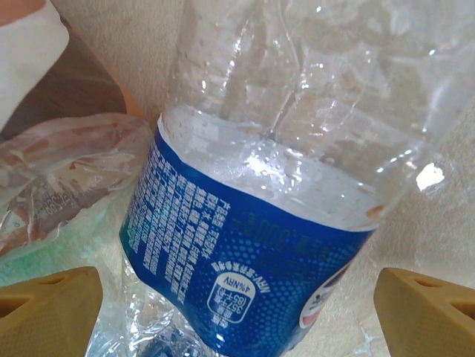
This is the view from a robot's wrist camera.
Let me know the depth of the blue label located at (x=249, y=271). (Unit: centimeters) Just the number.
5.9
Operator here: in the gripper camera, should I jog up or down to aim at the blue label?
up
